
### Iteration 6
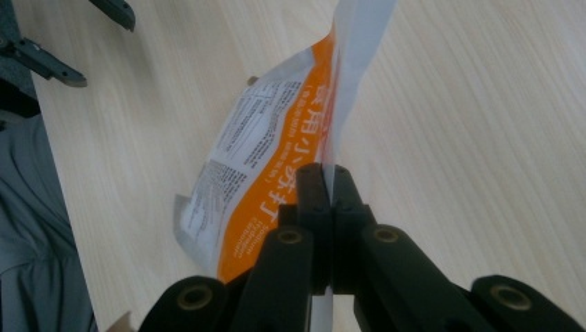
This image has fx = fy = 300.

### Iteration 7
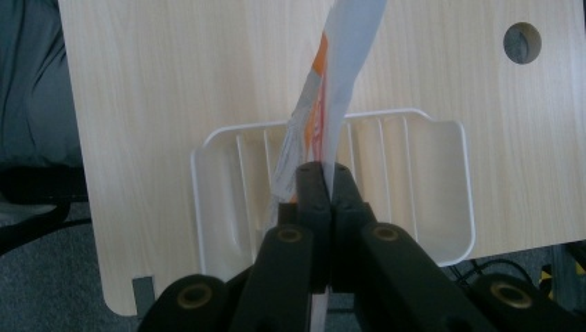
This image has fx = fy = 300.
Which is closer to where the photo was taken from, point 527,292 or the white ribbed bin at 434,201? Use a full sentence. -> For point 527,292 versus the white ribbed bin at 434,201, closer to the camera is point 527,292.
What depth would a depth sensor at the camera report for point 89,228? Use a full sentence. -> The distance from the camera to point 89,228 is 87.8 centimetres.
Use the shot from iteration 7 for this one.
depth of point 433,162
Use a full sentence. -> The camera sees point 433,162 at a depth of 29.6 centimetres.
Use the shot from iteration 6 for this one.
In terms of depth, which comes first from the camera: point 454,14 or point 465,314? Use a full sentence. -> Comparing how far point 454,14 and point 465,314 are from the camera, the nearer is point 465,314.
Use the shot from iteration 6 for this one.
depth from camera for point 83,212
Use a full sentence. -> Looking through the camera, point 83,212 is about 26.1 centimetres away.
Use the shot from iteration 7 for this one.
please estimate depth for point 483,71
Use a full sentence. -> Point 483,71 lies at roughly 34.6 centimetres from the camera.
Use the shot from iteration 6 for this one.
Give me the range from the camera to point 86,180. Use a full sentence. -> Point 86,180 sits 26.5 centimetres from the camera.
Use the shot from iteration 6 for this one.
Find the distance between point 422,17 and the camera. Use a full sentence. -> Looking through the camera, point 422,17 is about 25.8 centimetres away.
